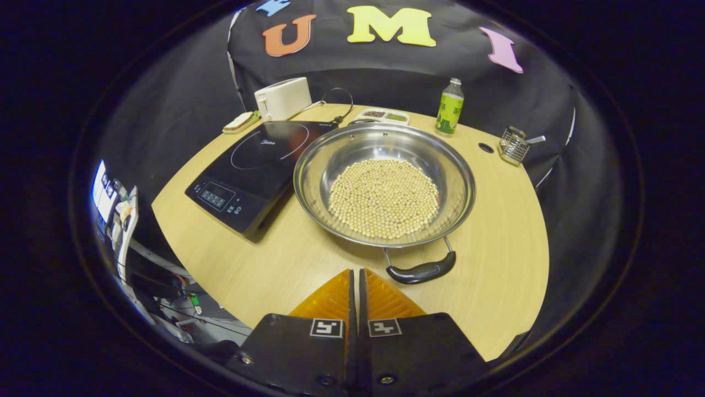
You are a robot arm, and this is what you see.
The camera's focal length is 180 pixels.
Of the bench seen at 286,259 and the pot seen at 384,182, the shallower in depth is the bench.
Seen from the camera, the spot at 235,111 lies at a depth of 733 mm.
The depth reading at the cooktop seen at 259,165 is 298 mm.
